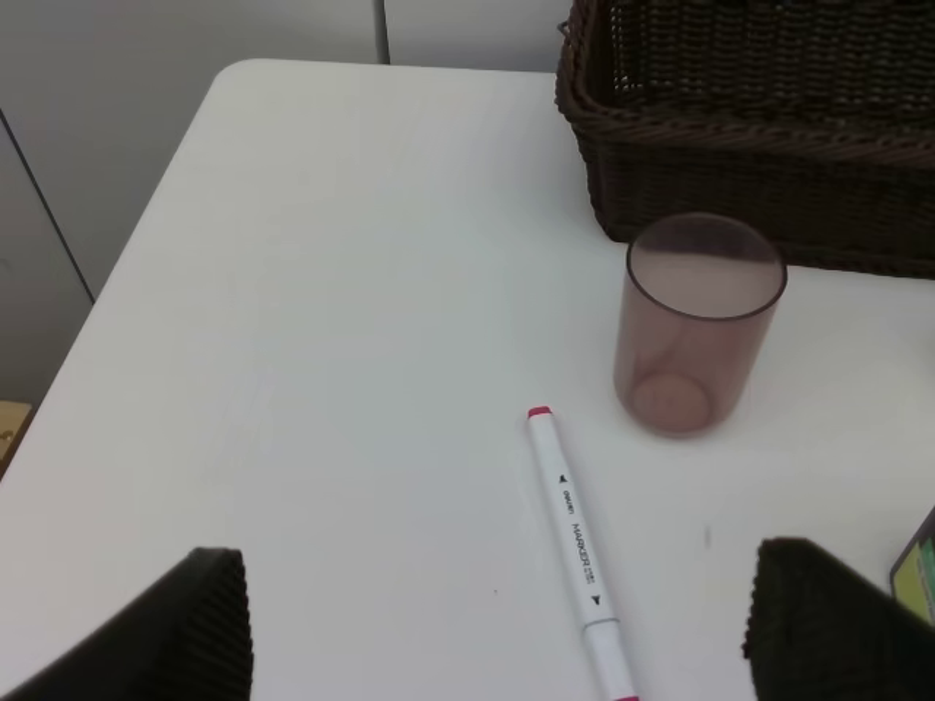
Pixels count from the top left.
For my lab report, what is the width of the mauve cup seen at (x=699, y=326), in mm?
About 59 mm across.
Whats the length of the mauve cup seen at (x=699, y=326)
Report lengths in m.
0.101 m, roughly.
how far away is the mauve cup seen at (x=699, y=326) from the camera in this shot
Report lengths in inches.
13.5 in from the camera.
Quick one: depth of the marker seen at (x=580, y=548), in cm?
Looks like 35.9 cm.
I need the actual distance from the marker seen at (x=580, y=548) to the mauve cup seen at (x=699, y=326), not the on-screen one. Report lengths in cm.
The distance is about 10.0 cm.
